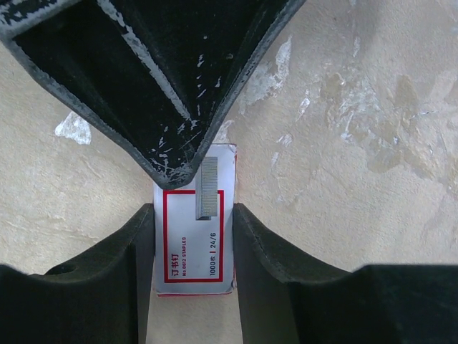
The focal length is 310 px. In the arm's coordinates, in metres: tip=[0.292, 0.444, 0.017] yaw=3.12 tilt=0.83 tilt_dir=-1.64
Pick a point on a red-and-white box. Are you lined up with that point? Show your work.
Red-and-white box: pixel (195, 250)
Where the gripper would land if it went straight down: (194, 208)
Offset right in the picture ~ -0.001 m
Offset up in the picture ~ -0.016 m
Picture right, in the arm's axes = (cos(yaw), sin(yaw)) = (cos(3.12), sin(3.12)) = (-1.000, 0.022)
Picture up, in the arm's axes = (-sin(yaw), cos(yaw)) = (-0.022, -1.000)
Move = offset right * picture right + offset up * picture up = -0.001 * (-1.000, 0.022) + (-0.016) * (-0.022, -1.000) = (0.001, 0.016) m
New position = tip + move = (0.292, 0.444) + (0.001, 0.016) = (0.293, 0.460) m
Distance to move = sqrt(0.001**2 + 0.016**2) = 0.016 m
Lined up (within 0.02 m)? 0.016 < 0.02, so yes
